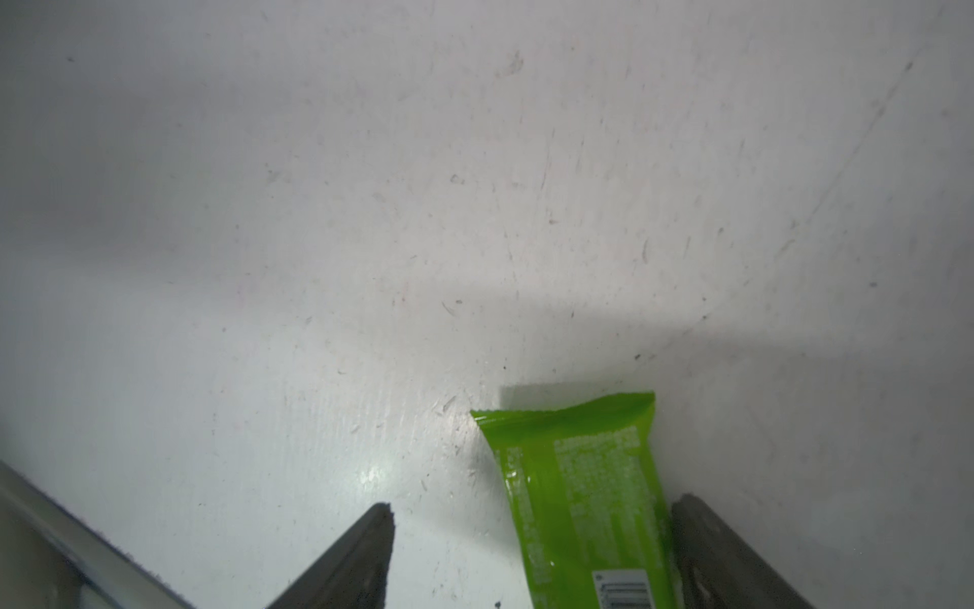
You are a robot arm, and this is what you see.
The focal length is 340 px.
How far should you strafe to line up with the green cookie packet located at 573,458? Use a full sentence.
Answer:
The lateral move that lines the hand up with the green cookie packet located at 573,458 is 0.013 m to the right.
